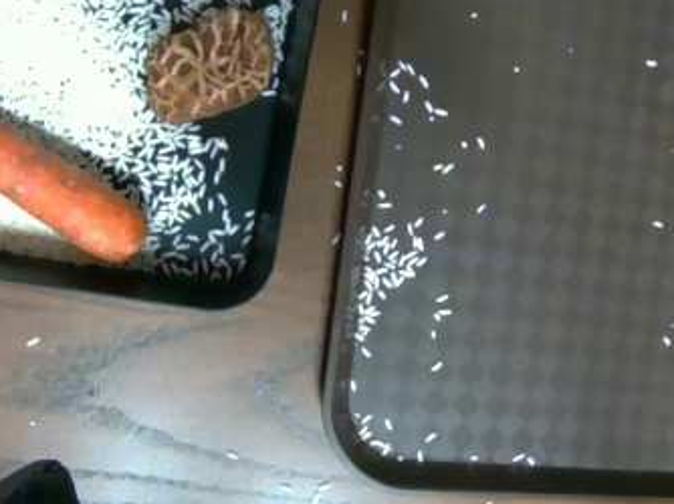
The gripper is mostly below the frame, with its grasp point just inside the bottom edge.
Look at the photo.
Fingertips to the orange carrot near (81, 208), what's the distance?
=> Around 22.8 centimeters.
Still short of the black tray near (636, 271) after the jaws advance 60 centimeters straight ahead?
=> Nope.
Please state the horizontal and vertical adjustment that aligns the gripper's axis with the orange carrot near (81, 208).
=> 12.9 centimeters left; 2.9 centimeters down.
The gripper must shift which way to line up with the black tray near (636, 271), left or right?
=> Right.
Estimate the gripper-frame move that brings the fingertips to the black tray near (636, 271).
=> 14.0 centimeters right; 9.6 centimeters down; 25.9 centimeters forward.
